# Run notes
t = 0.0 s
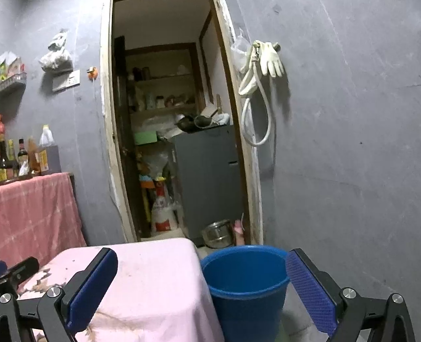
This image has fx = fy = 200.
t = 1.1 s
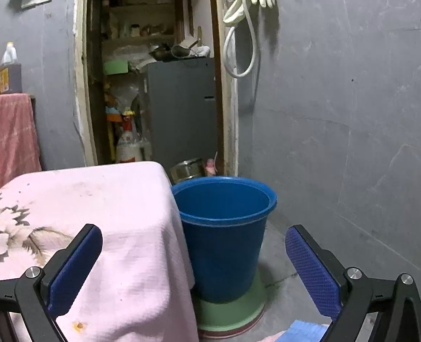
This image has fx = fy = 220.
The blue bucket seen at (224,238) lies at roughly 17 in from the camera.
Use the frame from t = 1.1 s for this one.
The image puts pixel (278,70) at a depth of 33 in.
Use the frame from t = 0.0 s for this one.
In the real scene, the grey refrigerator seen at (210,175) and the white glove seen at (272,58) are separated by 35 in, point to point.
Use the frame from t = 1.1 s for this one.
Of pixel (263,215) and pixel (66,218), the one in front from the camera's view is pixel (66,218).
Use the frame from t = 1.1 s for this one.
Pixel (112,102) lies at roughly 69 in from the camera.
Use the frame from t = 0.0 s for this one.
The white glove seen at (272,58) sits 31 in from the camera.
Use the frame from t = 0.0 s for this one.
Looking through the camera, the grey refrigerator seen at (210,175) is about 57 in away.
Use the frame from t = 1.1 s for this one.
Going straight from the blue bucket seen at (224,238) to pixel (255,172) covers 32 in.
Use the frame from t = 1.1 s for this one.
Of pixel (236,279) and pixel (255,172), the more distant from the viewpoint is pixel (255,172).
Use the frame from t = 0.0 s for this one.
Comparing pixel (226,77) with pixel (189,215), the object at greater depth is pixel (189,215).
